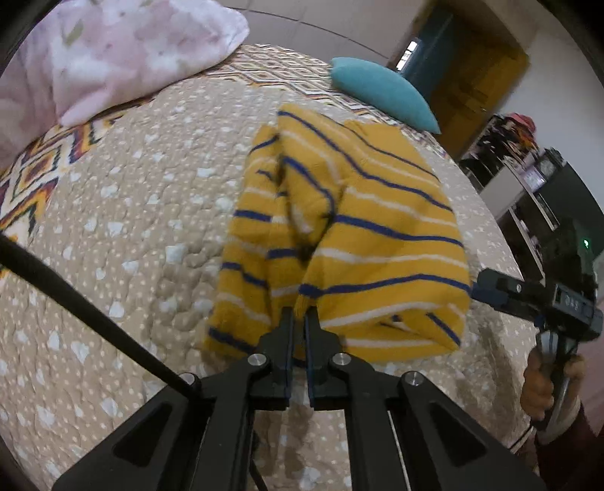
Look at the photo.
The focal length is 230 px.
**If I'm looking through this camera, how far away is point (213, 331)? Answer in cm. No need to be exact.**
About 12cm

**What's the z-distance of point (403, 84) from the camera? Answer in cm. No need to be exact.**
About 57cm

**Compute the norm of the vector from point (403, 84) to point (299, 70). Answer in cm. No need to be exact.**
About 37cm

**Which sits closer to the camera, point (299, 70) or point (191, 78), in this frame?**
Point (191, 78)

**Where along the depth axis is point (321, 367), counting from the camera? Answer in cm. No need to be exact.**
About 7cm

